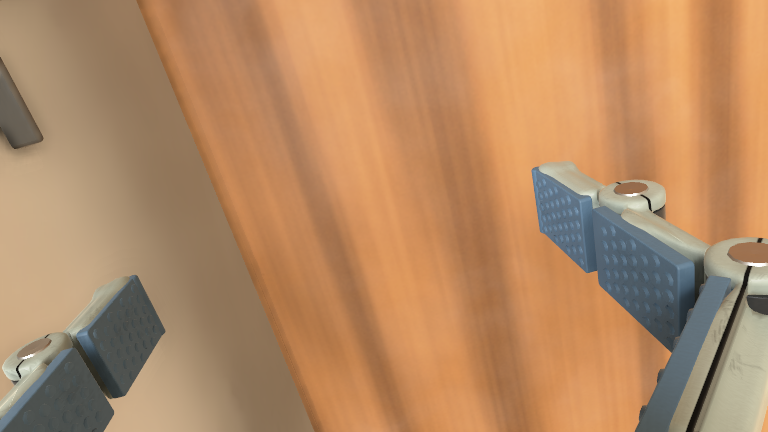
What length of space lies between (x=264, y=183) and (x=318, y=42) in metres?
0.069

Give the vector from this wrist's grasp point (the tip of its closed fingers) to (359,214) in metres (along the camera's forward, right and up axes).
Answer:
(0.070, 0.002, 0.013)

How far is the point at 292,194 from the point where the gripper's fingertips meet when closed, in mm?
74

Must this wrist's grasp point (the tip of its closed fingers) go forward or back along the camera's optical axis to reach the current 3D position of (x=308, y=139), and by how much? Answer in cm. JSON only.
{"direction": "forward", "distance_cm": 5.4}

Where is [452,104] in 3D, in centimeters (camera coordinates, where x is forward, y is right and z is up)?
(22.4, 3.2, 5.2)

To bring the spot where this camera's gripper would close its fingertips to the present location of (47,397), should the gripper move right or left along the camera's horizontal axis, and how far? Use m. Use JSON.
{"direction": "left", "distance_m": 0.066}

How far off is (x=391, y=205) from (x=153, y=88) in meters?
0.244

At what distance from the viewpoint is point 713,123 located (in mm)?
238

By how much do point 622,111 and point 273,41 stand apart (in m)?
0.165

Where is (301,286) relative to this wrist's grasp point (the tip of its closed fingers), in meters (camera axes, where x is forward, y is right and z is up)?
(0.082, -0.028, -0.024)

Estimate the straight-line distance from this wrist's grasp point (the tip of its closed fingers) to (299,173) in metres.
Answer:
0.073

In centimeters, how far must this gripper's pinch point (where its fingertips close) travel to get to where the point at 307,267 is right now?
8.3

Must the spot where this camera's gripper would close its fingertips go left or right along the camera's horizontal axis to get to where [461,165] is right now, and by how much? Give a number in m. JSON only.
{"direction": "right", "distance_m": 0.052}

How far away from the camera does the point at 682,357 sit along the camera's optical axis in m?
0.075

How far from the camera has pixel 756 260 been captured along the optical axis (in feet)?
0.292

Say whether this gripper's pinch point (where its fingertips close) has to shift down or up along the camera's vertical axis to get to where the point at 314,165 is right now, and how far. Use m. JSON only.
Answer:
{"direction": "up", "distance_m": 0.036}

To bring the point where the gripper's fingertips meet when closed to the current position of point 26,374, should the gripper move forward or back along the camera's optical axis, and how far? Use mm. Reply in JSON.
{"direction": "back", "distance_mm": 46}

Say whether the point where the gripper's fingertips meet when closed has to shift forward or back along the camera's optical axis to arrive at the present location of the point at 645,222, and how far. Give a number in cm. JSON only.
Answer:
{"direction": "back", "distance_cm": 5.7}

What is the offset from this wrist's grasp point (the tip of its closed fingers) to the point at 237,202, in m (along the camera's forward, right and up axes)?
(0.063, -0.056, 0.019)

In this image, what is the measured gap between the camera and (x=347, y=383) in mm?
277
